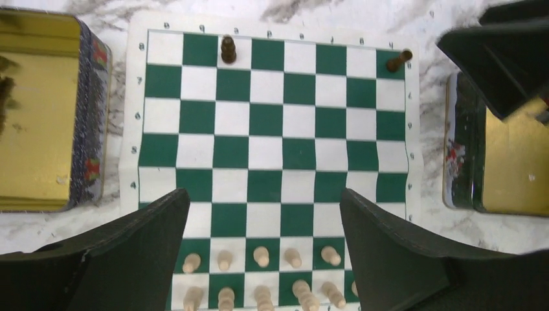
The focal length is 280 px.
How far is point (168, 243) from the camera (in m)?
0.12
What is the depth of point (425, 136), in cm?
33.8
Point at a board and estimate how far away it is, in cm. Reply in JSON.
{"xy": [265, 139], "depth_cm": 30.9}
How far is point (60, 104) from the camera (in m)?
0.28
